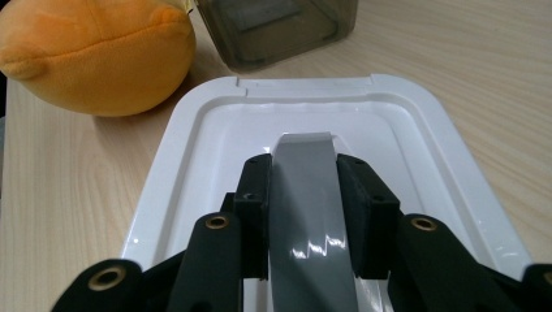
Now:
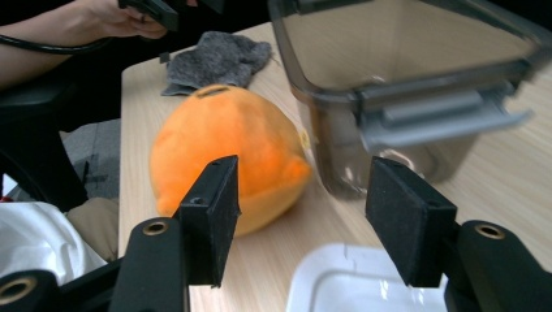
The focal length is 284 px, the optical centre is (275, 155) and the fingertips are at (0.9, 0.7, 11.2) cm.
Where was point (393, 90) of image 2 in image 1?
out of view
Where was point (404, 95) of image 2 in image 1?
out of view
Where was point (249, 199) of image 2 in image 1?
[112, 44]
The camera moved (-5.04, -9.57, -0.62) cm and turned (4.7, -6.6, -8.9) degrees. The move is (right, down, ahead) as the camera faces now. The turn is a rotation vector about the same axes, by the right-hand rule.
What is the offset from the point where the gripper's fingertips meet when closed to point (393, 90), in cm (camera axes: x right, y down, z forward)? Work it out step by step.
Match in image 1: out of view, so can't triangulate
Estimated depth ≈ 16.0 cm
Right of the camera = (x − centre x) × depth / focal length = (393 − 275) × 16.0 / 284 = 6.6 cm
Down from the camera = (y − centre y) × depth / focal length = (90 − 155) × 16.0 / 284 = -3.7 cm
Offset = (right, down, depth) − fingertips = (6.6, -3.7, 16.0) − (0.9, 0.7, 11.2) = (5.7, -4.4, 4.8) cm
Between the fingers? no
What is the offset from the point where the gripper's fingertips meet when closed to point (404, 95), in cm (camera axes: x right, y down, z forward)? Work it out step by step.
Match in image 1: out of view, so can't triangulate
Estimated depth ≈ 16.1 cm
Right of the camera = (x − centre x) × depth / focal length = (404 − 275) × 16.1 / 284 = 7.3 cm
Down from the camera = (y − centre y) × depth / focal length = (95 − 155) × 16.1 / 284 = -3.4 cm
Offset = (right, down, depth) − fingertips = (7.3, -3.4, 16.1) − (0.9, 0.7, 11.2) = (6.4, -4.1, 4.9) cm
Between the fingers? no
